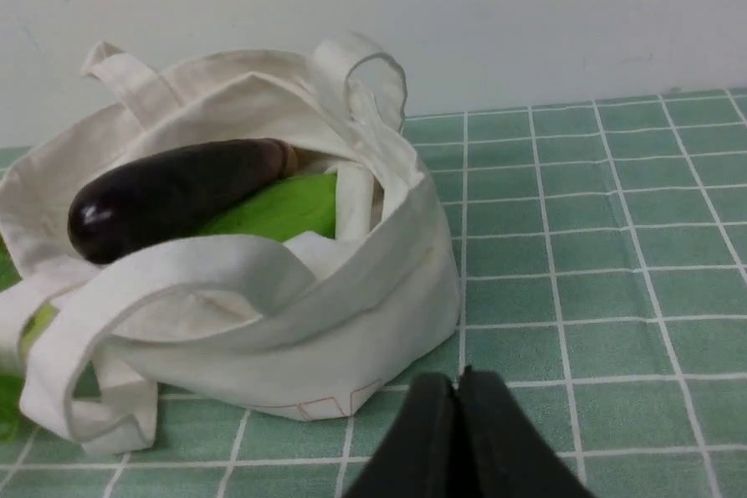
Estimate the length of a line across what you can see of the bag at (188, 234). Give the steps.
Physical size ≈ 18.4 cm
Opposite edges: (14, 263), (435, 194)
Size in pixels = √((435 − 14)² + (263 − 194)²) = 427 px
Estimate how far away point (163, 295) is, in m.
0.225
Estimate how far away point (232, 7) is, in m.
0.576
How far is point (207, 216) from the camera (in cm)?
37.5
